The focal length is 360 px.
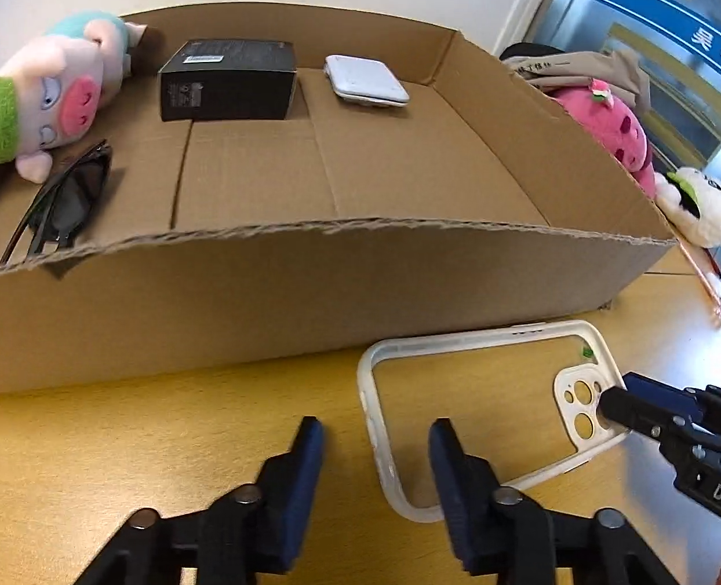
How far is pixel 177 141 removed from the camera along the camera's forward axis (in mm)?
211

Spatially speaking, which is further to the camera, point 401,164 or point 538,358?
point 401,164

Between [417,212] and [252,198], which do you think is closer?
[252,198]

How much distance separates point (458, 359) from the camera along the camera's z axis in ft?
0.52

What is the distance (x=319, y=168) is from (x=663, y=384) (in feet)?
0.82

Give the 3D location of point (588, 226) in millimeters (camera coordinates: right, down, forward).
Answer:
(162, -52, 216)

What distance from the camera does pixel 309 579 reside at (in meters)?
0.09

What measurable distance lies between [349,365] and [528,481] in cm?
9.4

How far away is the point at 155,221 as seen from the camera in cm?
16.5

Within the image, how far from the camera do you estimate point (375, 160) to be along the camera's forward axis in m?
0.24

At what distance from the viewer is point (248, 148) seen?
0.718 feet

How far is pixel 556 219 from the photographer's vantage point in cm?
24.5

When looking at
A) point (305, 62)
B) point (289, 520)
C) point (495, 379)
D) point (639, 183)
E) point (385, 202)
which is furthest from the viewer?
point (639, 183)

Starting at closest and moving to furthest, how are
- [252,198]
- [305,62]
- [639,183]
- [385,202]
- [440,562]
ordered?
[440,562] < [252,198] < [385,202] < [305,62] < [639,183]

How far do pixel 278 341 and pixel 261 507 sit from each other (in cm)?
5.9

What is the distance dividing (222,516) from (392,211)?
18.3cm

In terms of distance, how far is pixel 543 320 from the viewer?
0.19 metres

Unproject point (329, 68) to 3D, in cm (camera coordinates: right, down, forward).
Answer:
(-3.2, -22.0, 29.7)

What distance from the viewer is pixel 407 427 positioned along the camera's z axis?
0.441 feet

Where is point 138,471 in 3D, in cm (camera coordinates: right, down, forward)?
(-8.3, 6.3, 10.0)

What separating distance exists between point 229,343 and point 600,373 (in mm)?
198

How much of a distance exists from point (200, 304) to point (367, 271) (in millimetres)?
44
